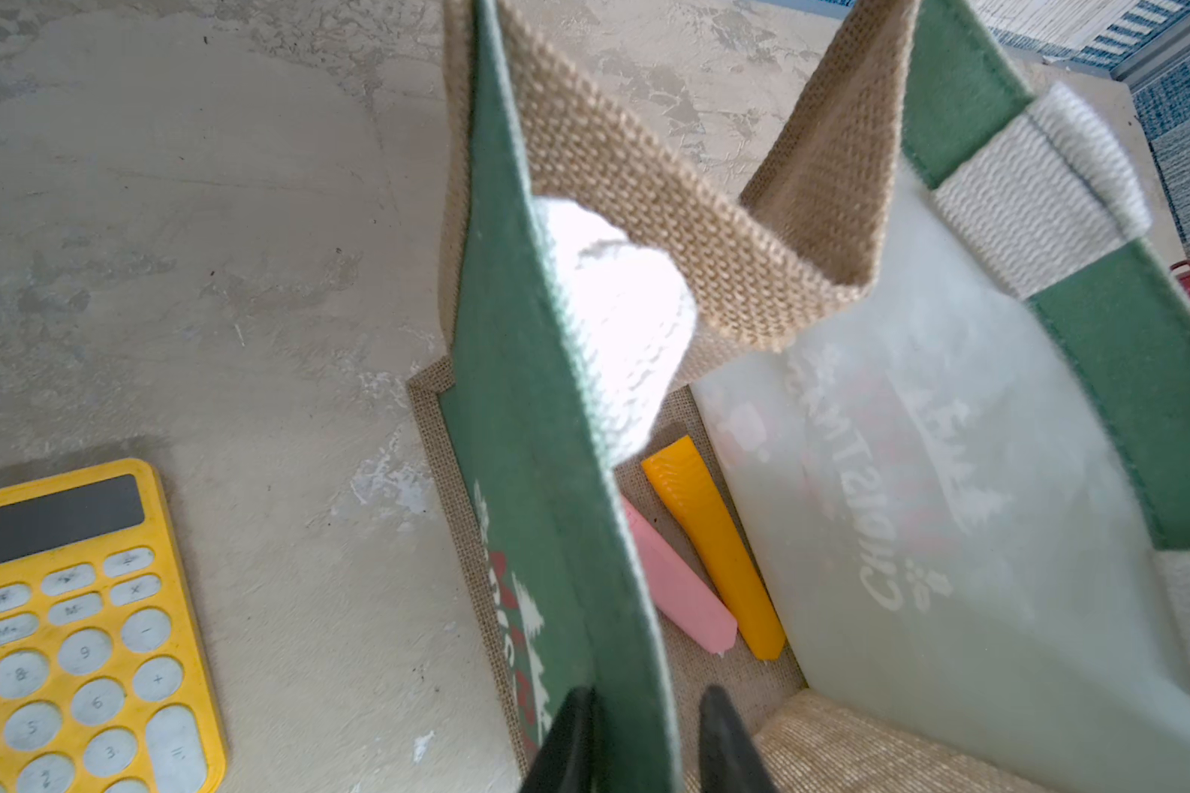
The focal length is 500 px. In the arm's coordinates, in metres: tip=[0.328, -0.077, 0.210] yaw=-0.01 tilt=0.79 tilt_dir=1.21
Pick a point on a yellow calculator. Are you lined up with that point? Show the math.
Yellow calculator: pixel (85, 719)
Where the gripper would land, going straight down: (532, 615)
Error right in the image ≈ -0.173 m
Error up in the image ≈ -0.030 m
Image right, in the arm's axes = (cos(yaw), sin(yaw)) = (cos(-0.01), sin(-0.01)) = (1.000, -0.010)
Image up, in the arm's axes = (-sin(yaw), cos(yaw)) = (0.010, 1.000)
Move = error right * image right + error up * image up = -0.173 * (1.000, -0.010) + (-0.030) * (0.010, 1.000) = (-0.173, -0.028) m
New position = tip + move = (0.328, -0.077) + (-0.173, -0.028) = (0.155, -0.105) m
Distance to move = sqrt((-0.173)^2 + (-0.028)^2) = 0.175 m
Lined up (within 0.02 m)? 0.175 >= 0.02, so no
